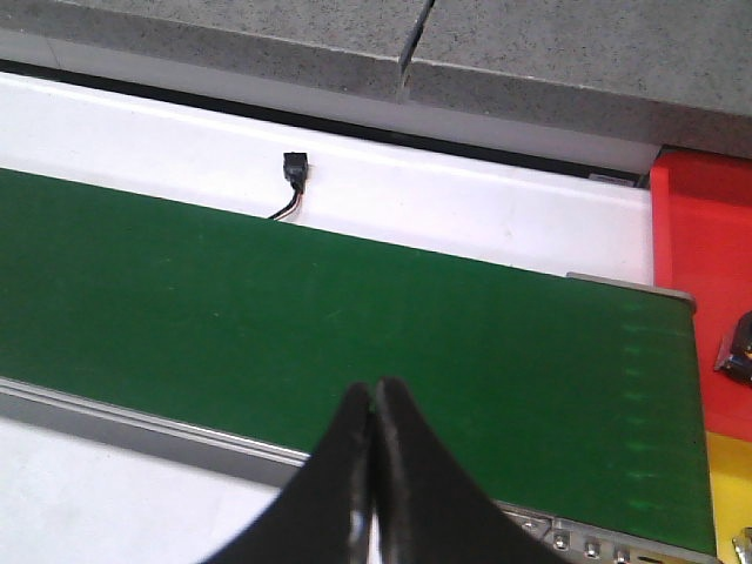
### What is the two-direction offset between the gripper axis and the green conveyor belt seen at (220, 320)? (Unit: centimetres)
Left by 10 centimetres, then down by 8 centimetres

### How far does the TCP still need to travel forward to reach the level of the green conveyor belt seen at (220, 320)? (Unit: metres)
0.21 metres

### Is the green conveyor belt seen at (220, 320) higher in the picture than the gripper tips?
Yes

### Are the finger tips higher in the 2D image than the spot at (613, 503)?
Yes

